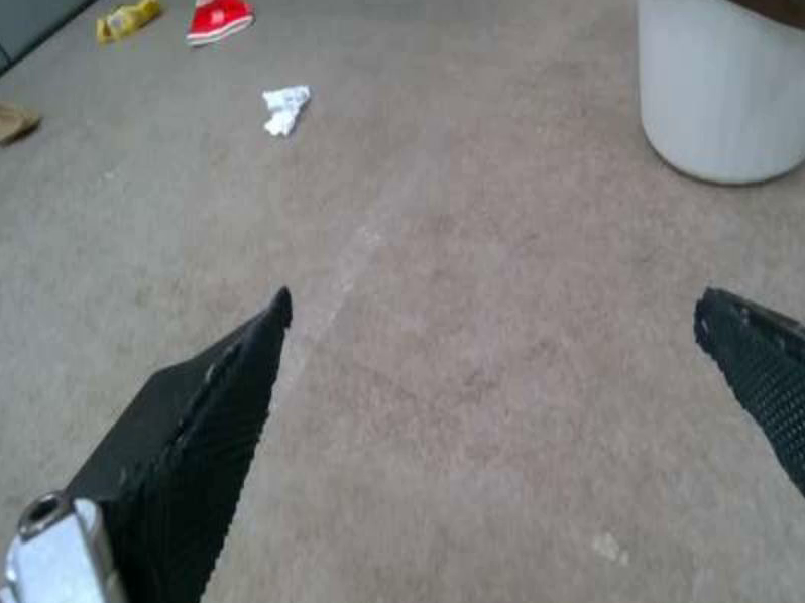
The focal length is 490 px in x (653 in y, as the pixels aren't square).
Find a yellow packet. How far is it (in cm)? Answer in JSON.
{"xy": [128, 17], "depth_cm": 139.2}
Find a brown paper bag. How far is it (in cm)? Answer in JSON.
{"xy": [7, 120], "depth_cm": 118.0}
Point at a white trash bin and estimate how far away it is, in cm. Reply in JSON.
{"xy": [737, 91], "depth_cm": 46.8}
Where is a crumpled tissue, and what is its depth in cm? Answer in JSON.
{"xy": [286, 108], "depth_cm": 90.8}
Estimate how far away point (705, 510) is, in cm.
38.5
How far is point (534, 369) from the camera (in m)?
0.49
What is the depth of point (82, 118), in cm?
114.5
